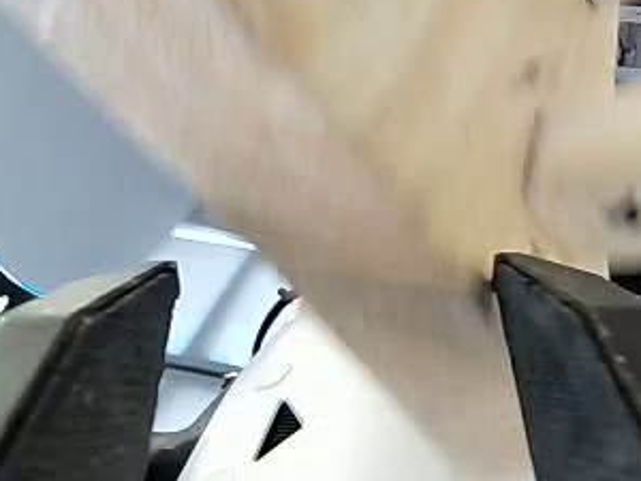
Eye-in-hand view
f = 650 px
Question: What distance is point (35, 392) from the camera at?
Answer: roughly 2.6 in

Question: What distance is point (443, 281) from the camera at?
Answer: roughly 4.0 in

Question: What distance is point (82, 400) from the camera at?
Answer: roughly 2.8 in

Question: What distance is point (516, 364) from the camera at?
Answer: roughly 3.6 in

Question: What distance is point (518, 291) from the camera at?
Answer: roughly 3.6 in

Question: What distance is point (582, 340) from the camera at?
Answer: roughly 2.8 in

